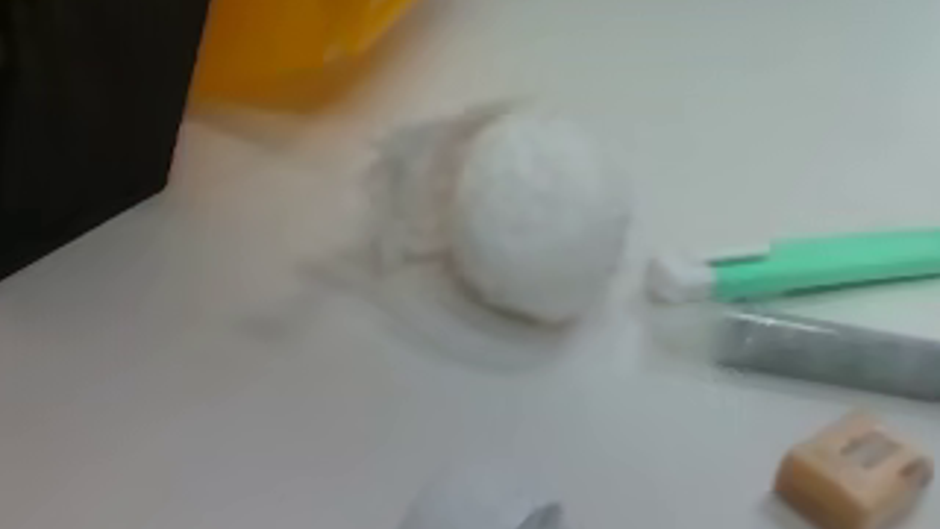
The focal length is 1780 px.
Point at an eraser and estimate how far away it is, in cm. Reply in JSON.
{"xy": [856, 477], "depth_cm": 39.3}
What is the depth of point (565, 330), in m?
0.439
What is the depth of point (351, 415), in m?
0.384
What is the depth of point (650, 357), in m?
0.439
